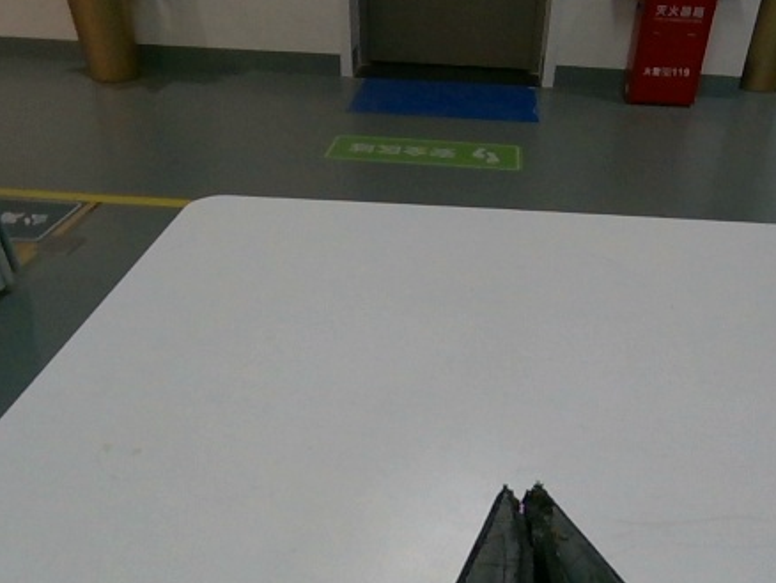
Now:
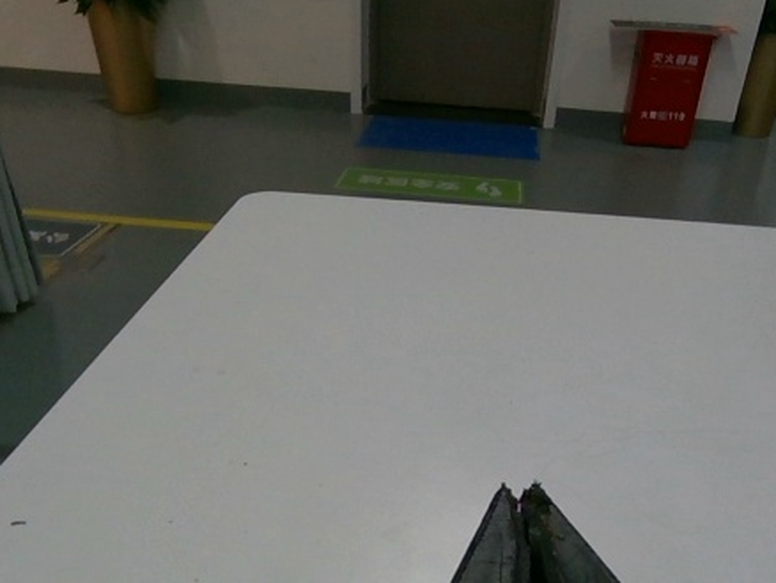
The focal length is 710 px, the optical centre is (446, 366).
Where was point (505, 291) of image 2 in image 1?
[489, 311]
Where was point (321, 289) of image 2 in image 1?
[278, 314]
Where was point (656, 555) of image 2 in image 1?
out of view
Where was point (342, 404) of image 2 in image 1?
[291, 473]
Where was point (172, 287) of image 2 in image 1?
[108, 316]
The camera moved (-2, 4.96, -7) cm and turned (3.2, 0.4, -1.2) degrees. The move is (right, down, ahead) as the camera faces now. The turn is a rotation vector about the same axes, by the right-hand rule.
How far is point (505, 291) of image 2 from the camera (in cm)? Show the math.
In image 1: (489, 311)
Lens distortion: small
Corrected for the turn = (489, 311) rotated by (-3.2, -0.4, 1.2) degrees = (485, 352)
Parallax in y = 352 - 291 = 61 px
Pixels from centre = 352 - 366 = -14 px
Depth = (focal length × move down - pixels from centre × move ahead) / parallax = (710 × 4.96 - (-14) × (-7)) / 61 = (3521.6 - 98) / 61 = 3423.6 / 61 = 56.1 cm
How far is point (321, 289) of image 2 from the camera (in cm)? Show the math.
In image 1: (278, 314)
Lens distortion: small
Corrected for the turn = (278, 314) rotated by (-3.2, -0.4, 1.2) degrees = (274, 350)
Parallax in y = 350 - 289 = 61 px
Pixels from centre = 350 - 366 = -16 px
Depth = (focal length × move down - pixels from centre × move ahead) / parallax = (710 × 4.96 - (-16) × (-7)) / 61 = (3521.6 - 112) / 61 = 3409.6 / 61 = 55.9 cm
